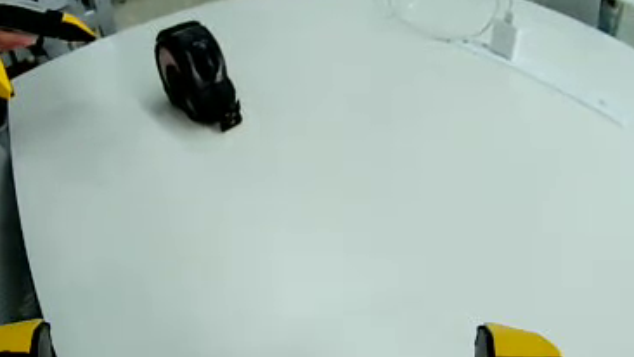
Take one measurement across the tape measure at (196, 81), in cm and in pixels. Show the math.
Real span ≈ 10.0 cm
Edge pixels: (177, 25), (212, 125)
Span in pixels = √((212 - 177)² + (125 - 25)²) = 106 px
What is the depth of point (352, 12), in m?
0.58
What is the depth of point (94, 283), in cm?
20.3
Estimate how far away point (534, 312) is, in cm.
15.9
